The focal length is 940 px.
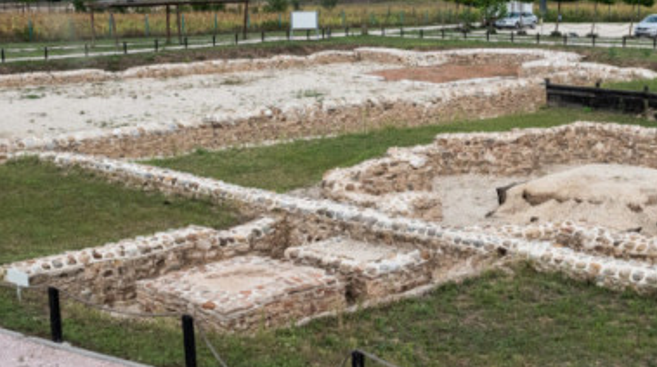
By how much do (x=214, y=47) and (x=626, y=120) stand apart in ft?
71.8

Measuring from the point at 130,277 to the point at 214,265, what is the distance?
111cm

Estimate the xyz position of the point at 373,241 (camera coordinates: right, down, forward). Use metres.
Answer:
(0.63, 0.80, 12.91)

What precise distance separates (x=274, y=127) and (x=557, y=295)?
43.3 ft

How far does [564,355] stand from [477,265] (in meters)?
3.09

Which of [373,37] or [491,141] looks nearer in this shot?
[491,141]

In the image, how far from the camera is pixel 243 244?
1290cm

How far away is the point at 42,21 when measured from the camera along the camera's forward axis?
162ft

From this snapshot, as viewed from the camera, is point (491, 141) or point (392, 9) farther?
point (392, 9)

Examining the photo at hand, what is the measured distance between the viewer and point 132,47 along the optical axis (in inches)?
1641

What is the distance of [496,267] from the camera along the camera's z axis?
11536 millimetres

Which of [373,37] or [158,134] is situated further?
[373,37]

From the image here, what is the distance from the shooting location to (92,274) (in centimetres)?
1155

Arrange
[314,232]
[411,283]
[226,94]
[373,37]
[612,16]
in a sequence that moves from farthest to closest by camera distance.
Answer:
[612,16]
[373,37]
[226,94]
[314,232]
[411,283]

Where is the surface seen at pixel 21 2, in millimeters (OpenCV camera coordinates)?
(-22699, -13421, 71848)

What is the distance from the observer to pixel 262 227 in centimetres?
1329

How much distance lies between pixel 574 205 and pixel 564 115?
451 inches

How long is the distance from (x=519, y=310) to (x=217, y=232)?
461 centimetres

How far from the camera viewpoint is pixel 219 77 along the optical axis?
34753 mm

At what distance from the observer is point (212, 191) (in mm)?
15252

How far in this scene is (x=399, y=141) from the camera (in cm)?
2150

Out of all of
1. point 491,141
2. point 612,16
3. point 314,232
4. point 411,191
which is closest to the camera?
point 314,232

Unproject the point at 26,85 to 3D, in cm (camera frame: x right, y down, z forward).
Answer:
(-986, -320, 3162)
